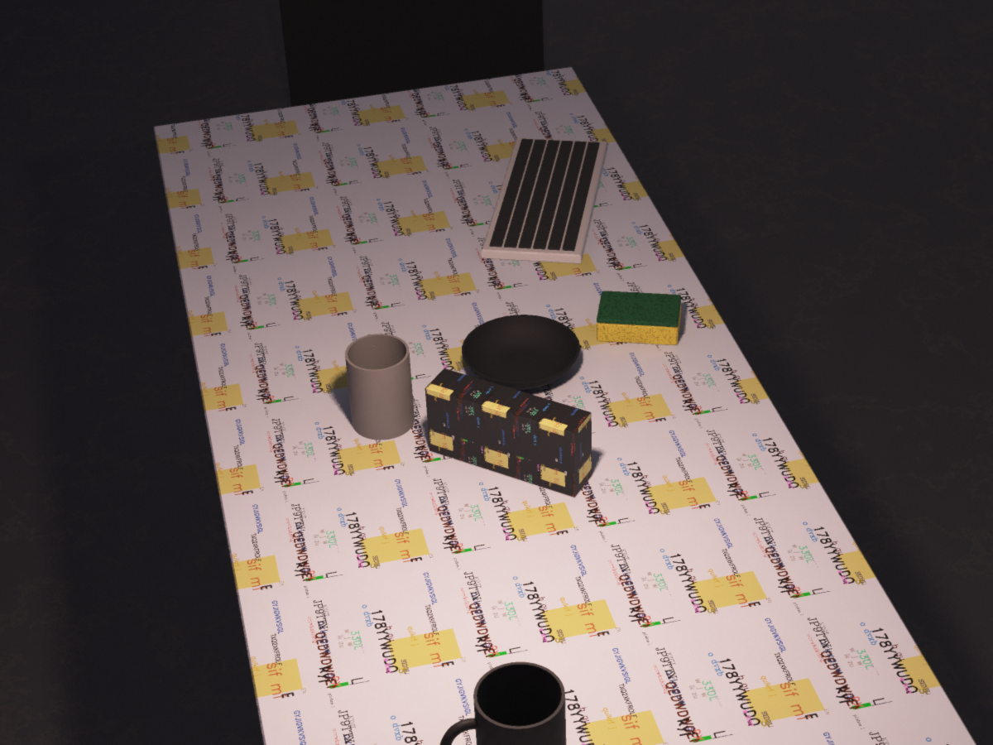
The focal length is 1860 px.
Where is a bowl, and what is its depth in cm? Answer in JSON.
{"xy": [520, 351], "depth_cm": 223.6}
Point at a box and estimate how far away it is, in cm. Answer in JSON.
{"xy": [510, 431], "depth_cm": 201.1}
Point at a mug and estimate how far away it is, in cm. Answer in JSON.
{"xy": [380, 386], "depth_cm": 206.9}
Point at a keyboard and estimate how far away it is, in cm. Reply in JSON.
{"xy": [545, 201], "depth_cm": 249.1}
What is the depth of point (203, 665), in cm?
287.4
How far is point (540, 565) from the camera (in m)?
1.932
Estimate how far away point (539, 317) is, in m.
2.244
